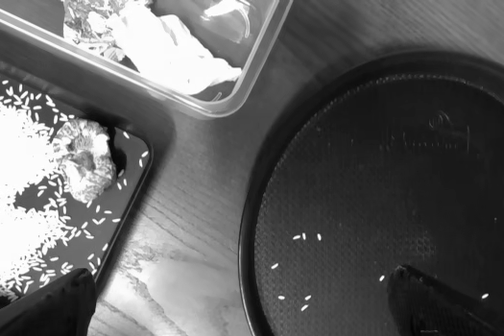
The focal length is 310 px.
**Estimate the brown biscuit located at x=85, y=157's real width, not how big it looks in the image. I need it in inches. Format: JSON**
{"estimate_in": 1.6}

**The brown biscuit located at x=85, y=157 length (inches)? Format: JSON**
{"estimate_in": 2.6}

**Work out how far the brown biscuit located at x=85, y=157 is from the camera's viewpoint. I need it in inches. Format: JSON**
{"estimate_in": 9.6}

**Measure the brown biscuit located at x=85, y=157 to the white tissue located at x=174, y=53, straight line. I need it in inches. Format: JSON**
{"estimate_in": 4.2}

